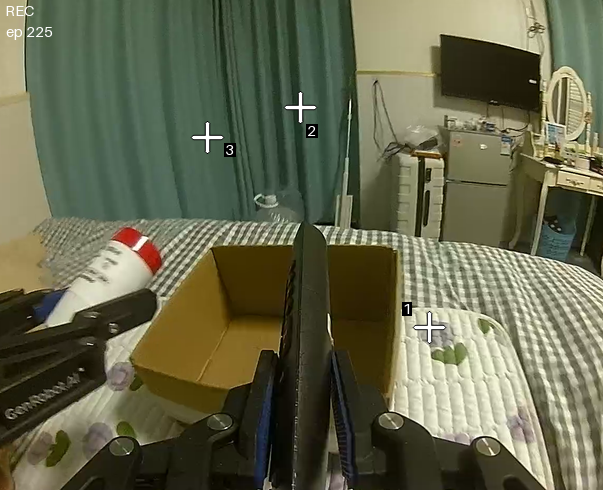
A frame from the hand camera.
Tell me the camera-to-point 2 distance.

Approximately 2.14 meters.

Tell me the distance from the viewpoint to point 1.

It's roughly 0.37 meters from the lens.

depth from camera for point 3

It's roughly 1.96 meters from the lens.

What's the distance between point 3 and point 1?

1.94 meters or so.

